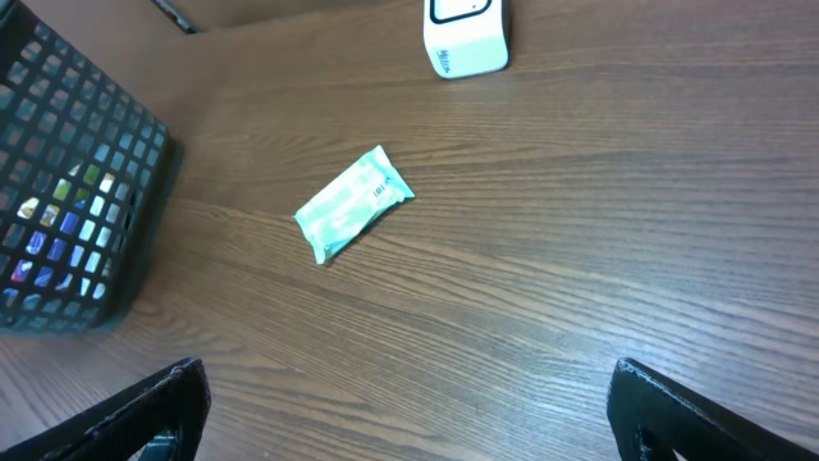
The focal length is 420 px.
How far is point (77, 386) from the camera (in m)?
0.578
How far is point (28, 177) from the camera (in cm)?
49.6
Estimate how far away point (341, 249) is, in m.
0.468
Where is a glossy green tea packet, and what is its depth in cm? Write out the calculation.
Pixel: (367, 187)
Edge pixels: (306, 236), (396, 170)
Apparent span = √((396 - 306)² + (236 - 170)²) = 112 px
True span ≈ 12.6 cm
Depth = focal length · true span / apparent span = 420 · 12.6 / 112 = 47.2 cm
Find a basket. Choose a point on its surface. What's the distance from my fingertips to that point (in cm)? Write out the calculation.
Where the fingertips would meet: pixel (404, 380), depth ≈ 9.5 cm
Basket: pixel (90, 149), depth ≈ 56.3 cm
Ahead = object depth - fingertip depth = 56.3 - 9.5 = 46.8 cm
Right of the fingertips ≈ -43.2 cm
Down from the fingertips ≈ -14.3 cm
Total distance = √(ahead² + right² + down²) = √(46.8² + (-43.2)² + (-14.3)²) = 65.3 cm
